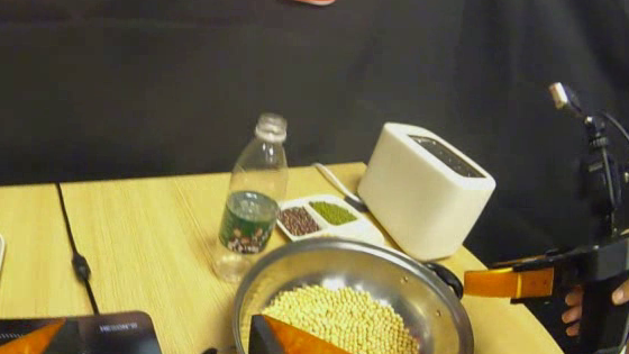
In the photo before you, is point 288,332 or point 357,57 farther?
point 357,57

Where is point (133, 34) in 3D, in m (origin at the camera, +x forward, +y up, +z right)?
(0.488, 0.270, -0.274)

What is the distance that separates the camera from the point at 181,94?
1.980ft

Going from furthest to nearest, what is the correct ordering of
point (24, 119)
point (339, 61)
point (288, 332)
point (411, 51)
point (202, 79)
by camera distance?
point (411, 51) > point (339, 61) > point (202, 79) > point (24, 119) > point (288, 332)

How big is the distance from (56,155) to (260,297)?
465 millimetres

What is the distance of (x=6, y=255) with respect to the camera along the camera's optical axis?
1.007 feet

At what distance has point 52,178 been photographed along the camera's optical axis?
0.531 metres

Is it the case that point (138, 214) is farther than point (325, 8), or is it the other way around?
point (325, 8)

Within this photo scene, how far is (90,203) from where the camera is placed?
1.492 feet

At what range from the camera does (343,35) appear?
75.3 centimetres

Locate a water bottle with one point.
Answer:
(253,202)

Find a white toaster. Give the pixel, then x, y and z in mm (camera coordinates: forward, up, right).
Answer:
[427, 191], at (557, -26, 185)

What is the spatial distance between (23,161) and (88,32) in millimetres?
296

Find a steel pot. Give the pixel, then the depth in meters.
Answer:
(326,264), 0.434 meters

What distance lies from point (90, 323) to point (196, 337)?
0.394 ft

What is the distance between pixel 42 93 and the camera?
0.442 meters

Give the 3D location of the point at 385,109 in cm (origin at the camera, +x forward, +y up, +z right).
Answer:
(96.9, 19.9, 20.7)

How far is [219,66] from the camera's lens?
620 millimetres

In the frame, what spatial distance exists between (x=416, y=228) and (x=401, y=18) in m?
0.594

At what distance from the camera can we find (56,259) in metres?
0.343
